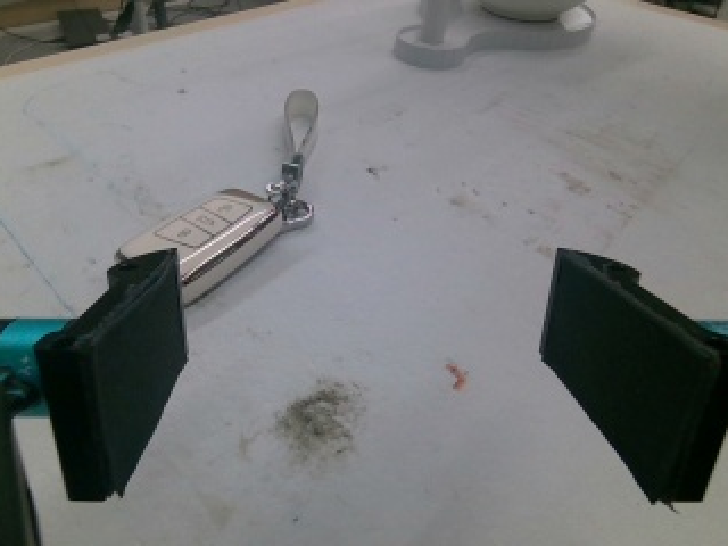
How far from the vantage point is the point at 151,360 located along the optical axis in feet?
0.276

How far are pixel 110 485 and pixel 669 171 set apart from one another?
1.134ft

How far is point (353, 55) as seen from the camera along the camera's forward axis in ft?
1.332

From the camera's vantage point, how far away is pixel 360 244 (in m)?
0.236

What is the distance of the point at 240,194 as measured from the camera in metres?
0.224

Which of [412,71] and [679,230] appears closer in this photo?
[679,230]

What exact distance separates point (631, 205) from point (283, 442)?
23.2cm

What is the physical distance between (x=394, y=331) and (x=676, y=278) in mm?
142

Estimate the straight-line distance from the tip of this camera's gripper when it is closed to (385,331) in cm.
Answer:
8.8

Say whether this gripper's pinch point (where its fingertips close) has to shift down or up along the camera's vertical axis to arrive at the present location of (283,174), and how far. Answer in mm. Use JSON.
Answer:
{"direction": "up", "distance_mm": 58}

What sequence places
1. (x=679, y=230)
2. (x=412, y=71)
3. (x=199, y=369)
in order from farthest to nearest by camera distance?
(x=412, y=71)
(x=679, y=230)
(x=199, y=369)

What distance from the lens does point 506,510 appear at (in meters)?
0.155

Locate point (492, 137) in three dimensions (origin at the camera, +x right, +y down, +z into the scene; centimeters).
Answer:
(8.2, -8.7, 32.5)

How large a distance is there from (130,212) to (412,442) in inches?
6.78

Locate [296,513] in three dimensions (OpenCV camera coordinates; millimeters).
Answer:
(-20, 72, 146)

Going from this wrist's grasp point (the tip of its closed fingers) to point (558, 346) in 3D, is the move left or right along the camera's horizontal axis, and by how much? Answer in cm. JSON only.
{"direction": "right", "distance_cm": 4.0}

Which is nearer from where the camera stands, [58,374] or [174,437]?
[58,374]

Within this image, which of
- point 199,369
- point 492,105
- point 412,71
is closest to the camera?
point 199,369

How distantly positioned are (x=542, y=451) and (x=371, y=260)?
10.4 centimetres

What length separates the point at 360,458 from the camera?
0.527 ft

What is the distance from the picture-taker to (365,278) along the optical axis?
8.66 inches

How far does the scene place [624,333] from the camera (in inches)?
3.38

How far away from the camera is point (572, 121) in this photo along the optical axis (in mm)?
354

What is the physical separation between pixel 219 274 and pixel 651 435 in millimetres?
161

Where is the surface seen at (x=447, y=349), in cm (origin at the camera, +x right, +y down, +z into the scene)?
(3.2, 3.0, 19.7)

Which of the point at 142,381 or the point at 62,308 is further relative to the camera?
the point at 62,308

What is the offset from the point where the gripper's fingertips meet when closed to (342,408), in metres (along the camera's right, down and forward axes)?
(-0.007, 0.040, 0.059)
